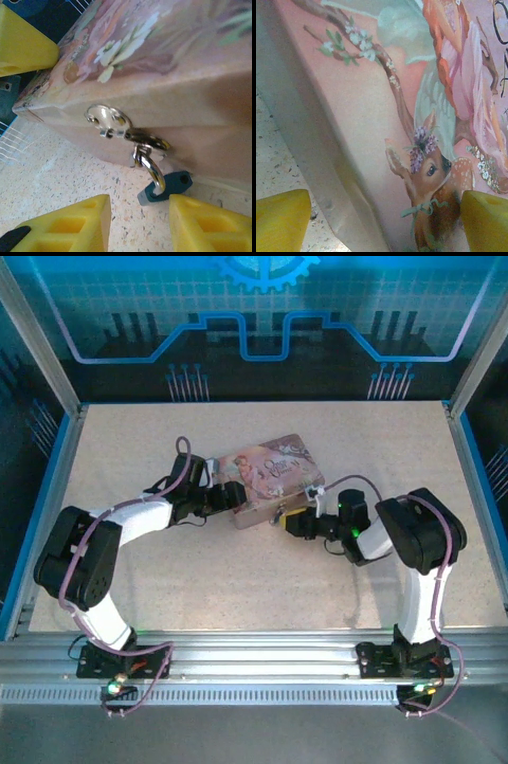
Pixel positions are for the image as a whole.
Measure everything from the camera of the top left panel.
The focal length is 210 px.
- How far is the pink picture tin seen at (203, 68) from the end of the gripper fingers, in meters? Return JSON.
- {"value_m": 0.071}
